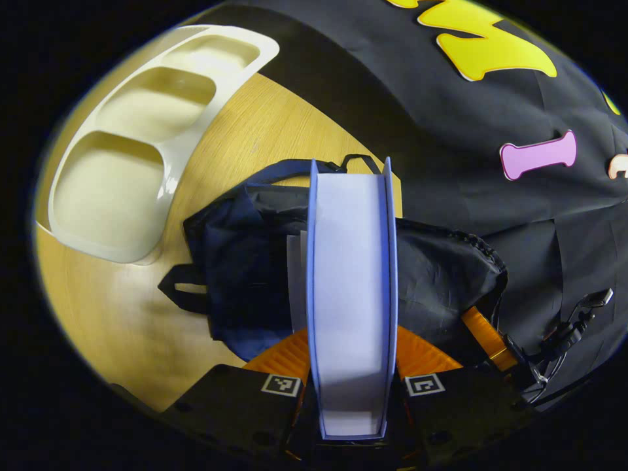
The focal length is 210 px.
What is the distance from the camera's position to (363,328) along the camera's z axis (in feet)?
0.289

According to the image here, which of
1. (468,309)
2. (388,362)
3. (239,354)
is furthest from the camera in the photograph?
(239,354)

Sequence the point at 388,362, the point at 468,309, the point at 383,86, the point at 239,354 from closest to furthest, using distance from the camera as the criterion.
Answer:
the point at 388,362 → the point at 468,309 → the point at 239,354 → the point at 383,86

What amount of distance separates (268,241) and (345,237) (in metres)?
0.197

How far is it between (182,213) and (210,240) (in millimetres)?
64

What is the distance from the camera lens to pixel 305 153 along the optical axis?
38.1 centimetres

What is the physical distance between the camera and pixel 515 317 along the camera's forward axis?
0.529 m

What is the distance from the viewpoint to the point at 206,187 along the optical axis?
0.255m

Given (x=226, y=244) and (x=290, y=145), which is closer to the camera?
(x=226, y=244)

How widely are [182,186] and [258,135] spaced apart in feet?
0.550

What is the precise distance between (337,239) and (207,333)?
0.234 metres

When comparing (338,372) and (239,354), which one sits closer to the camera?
(338,372)

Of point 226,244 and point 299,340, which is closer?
point 299,340

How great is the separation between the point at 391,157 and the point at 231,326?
593mm

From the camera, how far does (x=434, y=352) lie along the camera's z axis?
0.264ft

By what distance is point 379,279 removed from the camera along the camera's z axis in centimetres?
9.2

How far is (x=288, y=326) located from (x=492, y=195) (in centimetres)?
73.5

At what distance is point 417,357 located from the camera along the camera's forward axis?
3.17 inches

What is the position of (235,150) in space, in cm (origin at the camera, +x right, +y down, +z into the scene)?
(-13.0, -14.9, 28.8)

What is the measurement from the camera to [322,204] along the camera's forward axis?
10.5cm

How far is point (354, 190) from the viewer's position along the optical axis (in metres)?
0.105

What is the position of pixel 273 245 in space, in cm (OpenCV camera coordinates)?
(-5.7, 1.6, 28.5)

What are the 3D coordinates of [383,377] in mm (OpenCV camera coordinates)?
(32, 85, 80)
